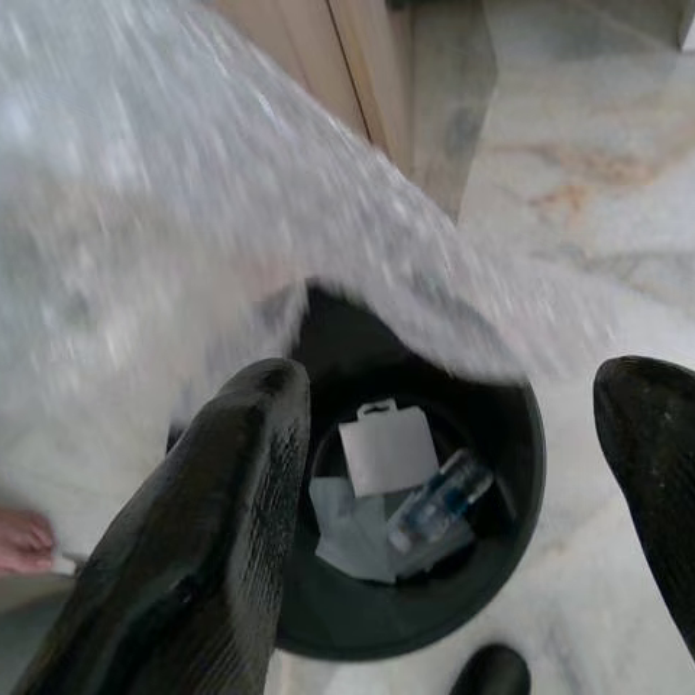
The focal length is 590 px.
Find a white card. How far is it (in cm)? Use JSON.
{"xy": [377, 445], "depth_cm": 68.2}
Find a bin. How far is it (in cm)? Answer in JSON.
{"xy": [490, 579], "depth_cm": 41.1}
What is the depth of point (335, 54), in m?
0.507
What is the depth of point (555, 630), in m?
0.626
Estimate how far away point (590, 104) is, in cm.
82.9
